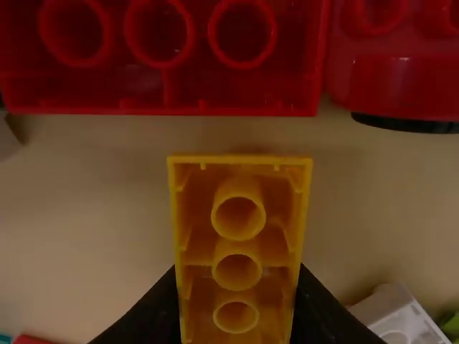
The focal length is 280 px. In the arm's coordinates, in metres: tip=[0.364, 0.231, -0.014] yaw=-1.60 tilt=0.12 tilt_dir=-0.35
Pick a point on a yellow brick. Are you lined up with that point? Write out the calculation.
Yellow brick: at (279, 251)
Where the gripper would land: (237, 276)
Error right in the image ≈ 0.010 m
Error up in the image ≈ 0.020 m
Image right, in the arm's axes = (cos(yaw), sin(yaw)) = (cos(-1.60), sin(-1.60)) = (-0.029, -1.000)
Image up, in the arm's axes = (-sin(yaw), cos(yaw)) = (1.000, -0.029)
Move = error right * image right + error up * image up = 0.010 * (-0.029, -1.000) + 0.020 * (1.000, -0.029) = (0.020, -0.011) m
Goal = tip + move = (0.364, 0.231) + (0.020, -0.011) = (0.384, 0.220) m
Distance to move = sqrt(0.020^2 + (-0.011)^2) = 0.023 m
Lined up (within 0.02 m)? 0.023 >= 0.02, so no
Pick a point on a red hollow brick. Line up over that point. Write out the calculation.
Red hollow brick: at (165, 79)
Where the gripper would land: (237, 276)
Error right in the image ≈ -0.016 m
Error up in the image ≈ 0.064 m
Image right, in the arm's axes = (cos(yaw), sin(yaw)) = (cos(-1.60), sin(-1.60)) = (-0.029, -1.000)
Image up, in the arm's axes = (-sin(yaw), cos(yaw)) = (1.000, -0.029)
Move = error right * image right + error up * image up = -0.016 * (-0.029, -1.000) + 0.064 * (1.000, -0.029) = (0.064, 0.014) m
Goal = tip + move = (0.364, 0.231) + (0.064, 0.014) = (0.428, 0.245) m
Distance to move = sqrt(0.064^2 + 0.014^2) = 0.066 m
Lined up already (within 0.02 m)? 0.066 >= 0.02, so no
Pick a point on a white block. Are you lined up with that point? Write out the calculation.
White block: at (402, 319)
Where the gripper would land: (237, 276)
Error right in the image ≈ 0.058 m
Error up in the image ≈ -0.016 m
Image right, in the arm's axes = (cos(yaw), sin(yaw)) = (cos(-1.60), sin(-1.60)) = (-0.029, -1.000)
Image up, in the arm's axes = (-sin(yaw), cos(yaw)) = (1.000, -0.029)
Move = error right * image right + error up * image up = 0.058 * (-0.029, -1.000) + (-0.016) * (1.000, -0.029) = (-0.018, -0.058) m
Goal = tip + move = (0.364, 0.231) + (-0.018, -0.058) = (0.346, 0.173) m
Distance to move = sqrt((-0.018)^2 + (-0.058)^2) = 0.061 m
Lined up (within 0.02 m)? 0.061 >= 0.02, so no
